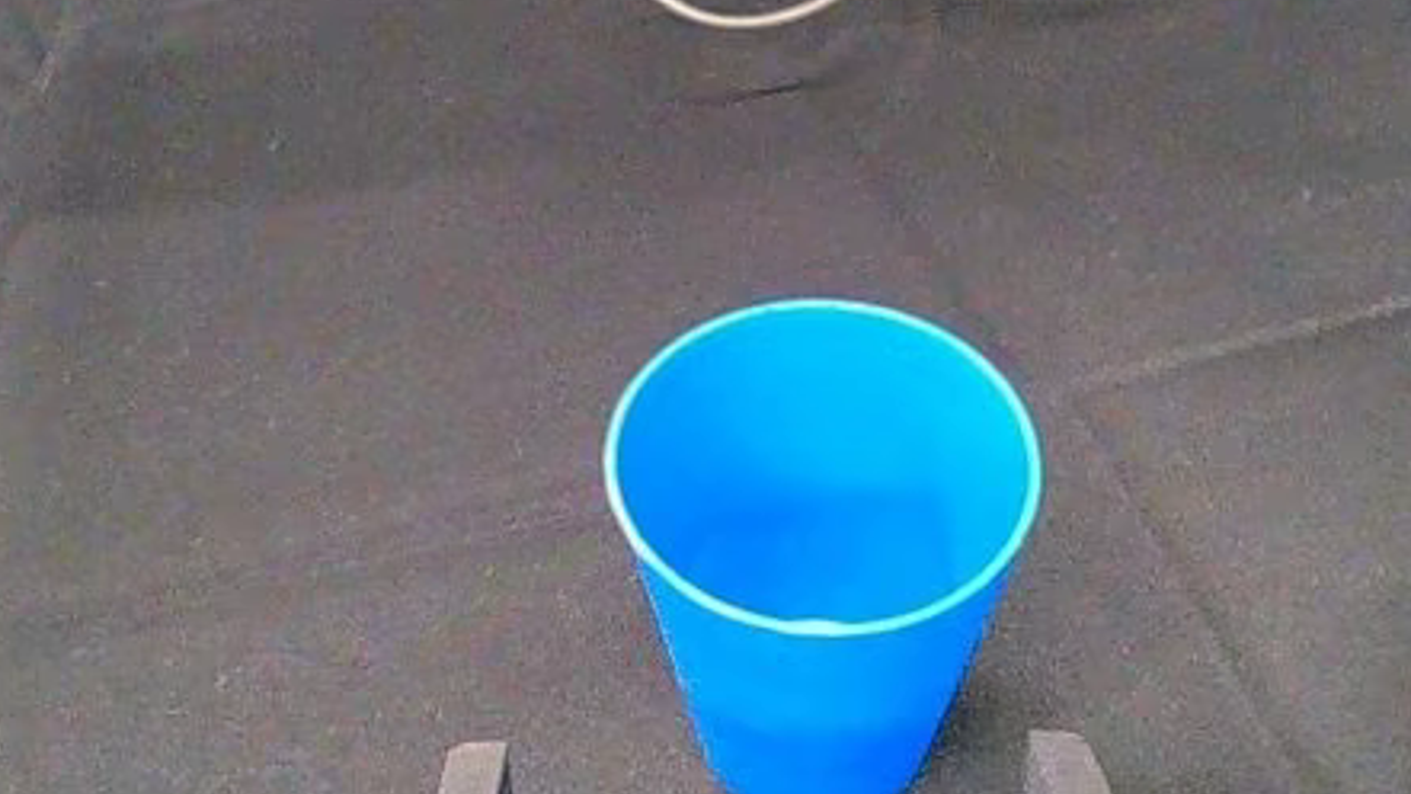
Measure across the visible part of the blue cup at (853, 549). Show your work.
Real span ≈ 7.9 cm
Edge pixels: (765, 308), (927, 750)
Span in the image = √((927 - 765)² + (750 - 308)²) = 471 px
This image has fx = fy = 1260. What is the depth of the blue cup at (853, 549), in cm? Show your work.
Depth = focal length × real span / span in the image = 1260 × 7.9 / 471 = 21.1 cm
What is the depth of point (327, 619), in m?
0.266
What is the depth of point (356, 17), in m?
0.438
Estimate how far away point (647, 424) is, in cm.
19.9
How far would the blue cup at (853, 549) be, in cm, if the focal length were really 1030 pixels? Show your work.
Depth = focal length × real span / span in the image = 1030 × 7.9 / 471 = 17.3 cm
